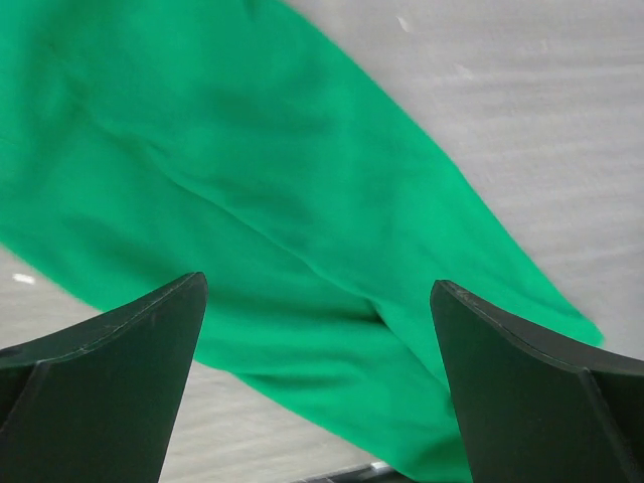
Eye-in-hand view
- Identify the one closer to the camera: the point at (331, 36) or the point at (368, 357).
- The point at (331, 36) is nearer the lens.
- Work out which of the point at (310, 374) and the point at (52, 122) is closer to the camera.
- The point at (52, 122) is closest.
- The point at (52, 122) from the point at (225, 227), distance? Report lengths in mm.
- Straight line: 103 mm.
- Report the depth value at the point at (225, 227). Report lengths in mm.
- Looks like 233 mm.
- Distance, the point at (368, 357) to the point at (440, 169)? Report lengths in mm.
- Approximately 140 mm.
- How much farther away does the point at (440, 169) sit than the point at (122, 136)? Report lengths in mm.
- 51 mm.
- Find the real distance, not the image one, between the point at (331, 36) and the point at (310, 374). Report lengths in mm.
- About 218 mm apart.
